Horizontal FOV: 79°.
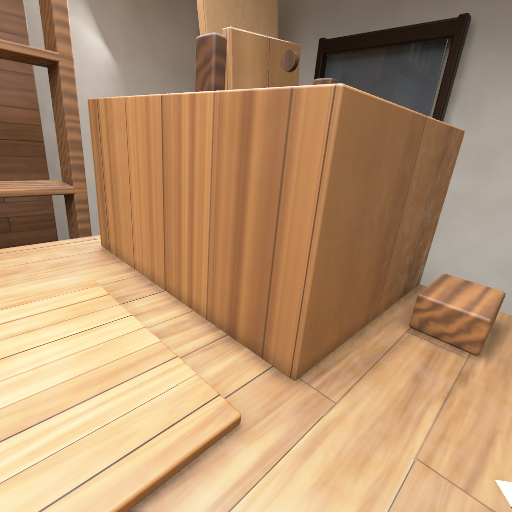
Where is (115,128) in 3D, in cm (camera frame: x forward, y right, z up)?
(85.3, -38.8, 35.2)

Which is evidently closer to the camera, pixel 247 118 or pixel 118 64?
pixel 247 118

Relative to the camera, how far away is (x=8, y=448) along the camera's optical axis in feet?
1.249

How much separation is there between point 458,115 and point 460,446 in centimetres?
187.6

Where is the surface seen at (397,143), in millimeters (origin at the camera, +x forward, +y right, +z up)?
(565, 258, 205)

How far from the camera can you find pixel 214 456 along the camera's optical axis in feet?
1.365

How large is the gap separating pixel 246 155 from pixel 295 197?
12.5cm

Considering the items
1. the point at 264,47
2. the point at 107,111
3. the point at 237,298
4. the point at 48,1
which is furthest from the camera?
the point at 264,47

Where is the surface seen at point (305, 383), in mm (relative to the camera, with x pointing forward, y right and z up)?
(558, 89, -230)

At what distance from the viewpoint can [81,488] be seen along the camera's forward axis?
346 millimetres

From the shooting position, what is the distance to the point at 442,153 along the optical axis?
2.552ft

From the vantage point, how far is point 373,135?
49.0 centimetres

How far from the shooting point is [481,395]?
56.8 centimetres

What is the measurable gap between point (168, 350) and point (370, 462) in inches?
14.62

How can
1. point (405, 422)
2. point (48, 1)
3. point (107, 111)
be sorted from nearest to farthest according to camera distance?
point (405, 422) < point (107, 111) < point (48, 1)

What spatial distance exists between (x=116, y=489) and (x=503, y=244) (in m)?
2.083

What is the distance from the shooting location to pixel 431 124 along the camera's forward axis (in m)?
0.660

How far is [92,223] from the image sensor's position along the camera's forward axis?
2.289 metres

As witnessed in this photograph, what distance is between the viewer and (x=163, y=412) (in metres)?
0.449

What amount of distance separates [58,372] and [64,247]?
700mm

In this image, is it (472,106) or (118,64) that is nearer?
(472,106)

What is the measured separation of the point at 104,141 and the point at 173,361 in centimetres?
71.2

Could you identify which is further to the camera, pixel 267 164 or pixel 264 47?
pixel 264 47
